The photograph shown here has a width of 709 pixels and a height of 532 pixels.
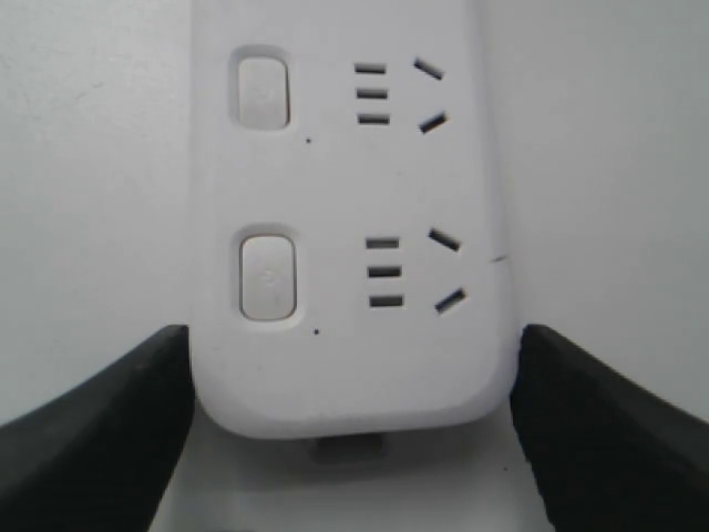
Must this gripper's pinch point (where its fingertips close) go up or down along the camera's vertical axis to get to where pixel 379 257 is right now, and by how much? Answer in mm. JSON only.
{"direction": "up", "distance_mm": 28}

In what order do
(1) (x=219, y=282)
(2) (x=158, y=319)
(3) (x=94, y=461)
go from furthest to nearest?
1. (2) (x=158, y=319)
2. (1) (x=219, y=282)
3. (3) (x=94, y=461)

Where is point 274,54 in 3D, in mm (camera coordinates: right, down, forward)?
(-18, -43, 126)

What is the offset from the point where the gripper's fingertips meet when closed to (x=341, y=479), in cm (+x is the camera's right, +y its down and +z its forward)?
(-0.4, 2.6, 1.4)

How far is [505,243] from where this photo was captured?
12.5 centimetres

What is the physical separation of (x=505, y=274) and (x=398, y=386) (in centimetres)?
3.5

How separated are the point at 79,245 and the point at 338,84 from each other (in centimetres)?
7.6

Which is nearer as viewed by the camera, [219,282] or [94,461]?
[94,461]

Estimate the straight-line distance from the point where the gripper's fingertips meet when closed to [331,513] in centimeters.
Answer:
3.6

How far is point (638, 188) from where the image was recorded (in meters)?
0.168

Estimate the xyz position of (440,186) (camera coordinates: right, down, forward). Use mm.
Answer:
(20, -12, 124)

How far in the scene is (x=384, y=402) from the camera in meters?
0.109

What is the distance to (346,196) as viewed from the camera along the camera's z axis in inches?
4.72

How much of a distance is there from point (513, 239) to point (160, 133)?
0.338 feet

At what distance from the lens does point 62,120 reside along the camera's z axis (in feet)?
0.478

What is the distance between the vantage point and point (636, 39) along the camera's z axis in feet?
0.596

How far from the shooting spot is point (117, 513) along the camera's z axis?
6.4cm

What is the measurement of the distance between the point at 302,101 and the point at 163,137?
0.154 feet

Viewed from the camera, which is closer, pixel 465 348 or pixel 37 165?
pixel 465 348

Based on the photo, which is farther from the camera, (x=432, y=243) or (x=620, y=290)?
(x=620, y=290)

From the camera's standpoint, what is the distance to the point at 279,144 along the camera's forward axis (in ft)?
0.396

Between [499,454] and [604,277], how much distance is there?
74 mm

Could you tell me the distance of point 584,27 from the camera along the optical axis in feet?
0.589

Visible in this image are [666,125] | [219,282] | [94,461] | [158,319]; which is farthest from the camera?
[666,125]

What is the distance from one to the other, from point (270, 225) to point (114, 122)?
6.3 cm

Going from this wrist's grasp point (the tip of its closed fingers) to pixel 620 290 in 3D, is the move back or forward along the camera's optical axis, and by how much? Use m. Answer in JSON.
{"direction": "forward", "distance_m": 0.039}

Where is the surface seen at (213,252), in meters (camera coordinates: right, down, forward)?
(-0.029, 0.002, 0.113)
